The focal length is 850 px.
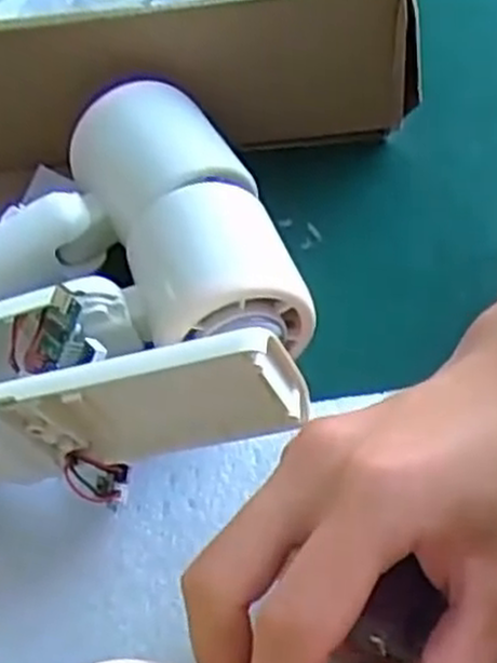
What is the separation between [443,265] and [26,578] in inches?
7.92

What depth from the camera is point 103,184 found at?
335 millimetres

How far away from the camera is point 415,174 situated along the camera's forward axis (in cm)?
38.0

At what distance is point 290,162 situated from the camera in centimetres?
38.9

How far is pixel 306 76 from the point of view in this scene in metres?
0.36

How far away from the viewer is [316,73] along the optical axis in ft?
1.18

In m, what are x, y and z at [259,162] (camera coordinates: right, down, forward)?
(0.006, -0.072, 0.384)

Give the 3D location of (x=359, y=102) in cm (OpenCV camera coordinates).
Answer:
(4.8, -9.6, 37.4)

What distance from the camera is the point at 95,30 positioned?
1.103 ft

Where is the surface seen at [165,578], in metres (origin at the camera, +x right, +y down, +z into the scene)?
(-0.027, 0.080, 0.273)

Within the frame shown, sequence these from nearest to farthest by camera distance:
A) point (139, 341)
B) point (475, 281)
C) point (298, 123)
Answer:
1. point (139, 341)
2. point (475, 281)
3. point (298, 123)

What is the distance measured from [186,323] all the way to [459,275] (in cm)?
12.5

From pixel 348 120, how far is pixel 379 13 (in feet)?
0.16

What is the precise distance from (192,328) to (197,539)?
7.0 cm

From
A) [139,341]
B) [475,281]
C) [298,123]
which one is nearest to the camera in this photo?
[139,341]

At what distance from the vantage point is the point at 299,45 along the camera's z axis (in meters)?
0.35

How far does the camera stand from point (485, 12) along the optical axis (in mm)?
432

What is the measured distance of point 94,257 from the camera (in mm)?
344

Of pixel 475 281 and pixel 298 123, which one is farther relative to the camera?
pixel 298 123

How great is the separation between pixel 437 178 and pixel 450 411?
0.609 feet
